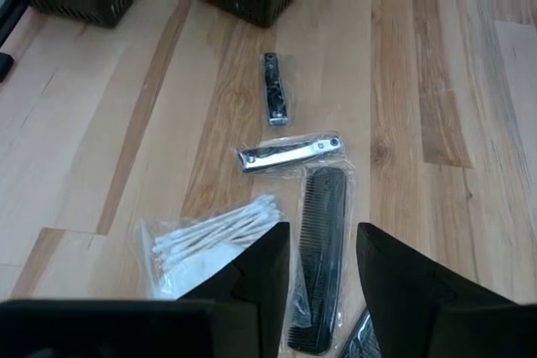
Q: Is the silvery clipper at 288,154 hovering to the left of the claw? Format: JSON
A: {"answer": true}
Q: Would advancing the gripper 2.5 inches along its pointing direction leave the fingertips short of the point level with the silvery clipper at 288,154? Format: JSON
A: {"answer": true}
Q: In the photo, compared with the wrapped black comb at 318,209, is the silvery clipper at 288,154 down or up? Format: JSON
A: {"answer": "up"}
